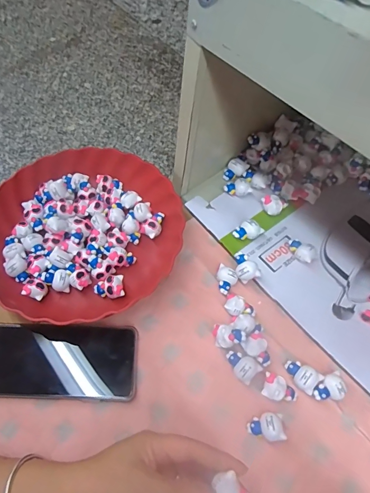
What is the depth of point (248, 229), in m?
0.430
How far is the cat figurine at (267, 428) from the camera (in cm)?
34.9
